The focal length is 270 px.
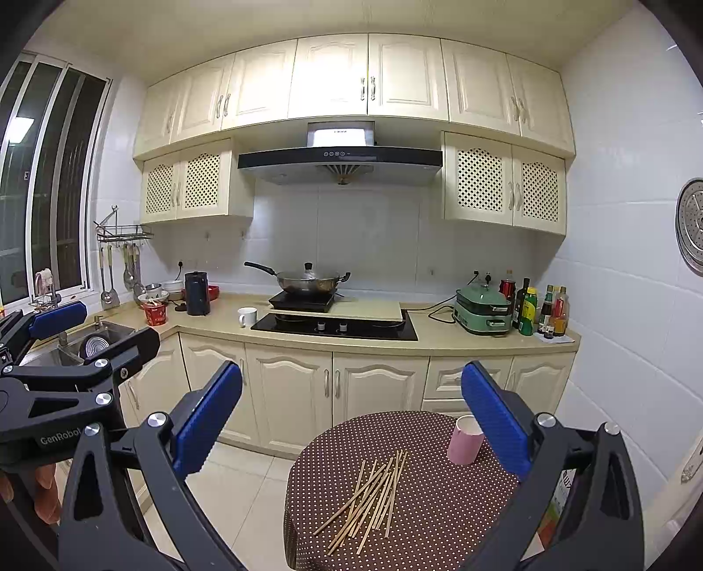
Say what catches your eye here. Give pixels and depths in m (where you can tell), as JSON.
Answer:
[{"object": "small round table", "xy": [440, 518]}, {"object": "pink cup", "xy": [466, 439], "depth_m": 0.502}]

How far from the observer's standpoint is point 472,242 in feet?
4.864

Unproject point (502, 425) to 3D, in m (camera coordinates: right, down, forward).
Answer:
(0.055, 0.050, 0.077)

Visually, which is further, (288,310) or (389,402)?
(288,310)

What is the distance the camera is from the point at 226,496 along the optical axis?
919 millimetres

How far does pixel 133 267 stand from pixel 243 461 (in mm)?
1358

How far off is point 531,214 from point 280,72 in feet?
4.750

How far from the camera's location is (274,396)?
1.161 metres

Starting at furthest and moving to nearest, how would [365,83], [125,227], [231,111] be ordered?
1. [125,227]
2. [231,111]
3. [365,83]

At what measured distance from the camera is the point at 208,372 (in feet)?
3.872

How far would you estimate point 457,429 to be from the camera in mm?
528

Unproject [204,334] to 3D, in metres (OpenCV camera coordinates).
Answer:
(-0.691, 0.228, 1.140)

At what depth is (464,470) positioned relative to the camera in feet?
1.626

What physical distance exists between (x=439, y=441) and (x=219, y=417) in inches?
27.64

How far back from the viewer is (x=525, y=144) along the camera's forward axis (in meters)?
1.017

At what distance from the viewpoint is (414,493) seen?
443 mm

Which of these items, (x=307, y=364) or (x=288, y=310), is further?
(x=288, y=310)

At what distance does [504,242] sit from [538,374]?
818mm
